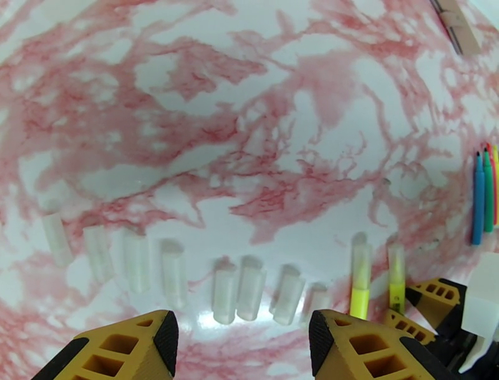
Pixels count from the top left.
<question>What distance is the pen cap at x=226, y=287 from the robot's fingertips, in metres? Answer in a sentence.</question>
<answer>From the fingertips, the distance to the pen cap at x=226, y=287 comes to 0.087m.</answer>
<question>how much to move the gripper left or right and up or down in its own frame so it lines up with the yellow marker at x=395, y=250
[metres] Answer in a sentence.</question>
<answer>In the gripper's own frame, pointing the fingers straight at the yellow marker at x=395, y=250 calls for a shift of 0.133m right and 0.054m down.</answer>
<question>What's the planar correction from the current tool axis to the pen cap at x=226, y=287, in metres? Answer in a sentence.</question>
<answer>The sideways and vertical offset from the gripper's axis to the pen cap at x=226, y=287 is 0.015m left and 0.052m down.</answer>
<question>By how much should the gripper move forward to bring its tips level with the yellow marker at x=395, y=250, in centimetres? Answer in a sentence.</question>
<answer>Along where the gripper points, the separation between its tips and the yellow marker at x=395, y=250 is 9.9cm.</answer>
